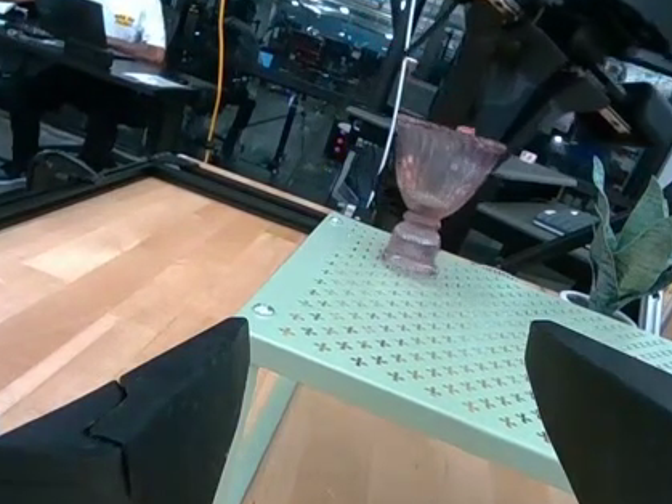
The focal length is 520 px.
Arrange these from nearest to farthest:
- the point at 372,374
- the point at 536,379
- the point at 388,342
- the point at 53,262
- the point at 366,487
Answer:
the point at 536,379 < the point at 372,374 < the point at 388,342 < the point at 366,487 < the point at 53,262

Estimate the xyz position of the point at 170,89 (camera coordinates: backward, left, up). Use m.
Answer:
(-2.076, 0.663, 0.652)

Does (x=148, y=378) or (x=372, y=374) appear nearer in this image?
(x=148, y=378)

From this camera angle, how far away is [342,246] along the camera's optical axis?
33.9 cm

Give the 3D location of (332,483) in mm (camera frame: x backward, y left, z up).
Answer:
(-335, 2, -150)

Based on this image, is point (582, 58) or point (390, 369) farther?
point (582, 58)

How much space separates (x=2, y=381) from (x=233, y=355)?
0.980 feet

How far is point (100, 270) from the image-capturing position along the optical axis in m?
0.477

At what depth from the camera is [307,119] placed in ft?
9.812

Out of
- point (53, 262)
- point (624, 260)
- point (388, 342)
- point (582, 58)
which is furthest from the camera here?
point (624, 260)

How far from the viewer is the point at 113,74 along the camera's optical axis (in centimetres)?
194.2

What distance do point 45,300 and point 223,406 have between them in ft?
1.251

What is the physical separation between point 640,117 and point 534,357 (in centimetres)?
29.7

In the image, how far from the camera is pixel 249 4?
291.1cm

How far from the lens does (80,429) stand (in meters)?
0.061

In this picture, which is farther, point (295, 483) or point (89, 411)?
point (295, 483)

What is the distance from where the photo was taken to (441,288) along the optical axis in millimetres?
327

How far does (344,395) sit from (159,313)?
290 mm

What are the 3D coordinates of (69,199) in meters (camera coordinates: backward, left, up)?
(-0.591, 0.304, 0.059)

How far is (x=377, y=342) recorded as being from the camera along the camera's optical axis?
0.232 metres

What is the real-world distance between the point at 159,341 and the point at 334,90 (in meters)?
2.729

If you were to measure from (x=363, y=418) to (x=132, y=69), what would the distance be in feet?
6.854

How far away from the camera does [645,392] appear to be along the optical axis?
0.072m
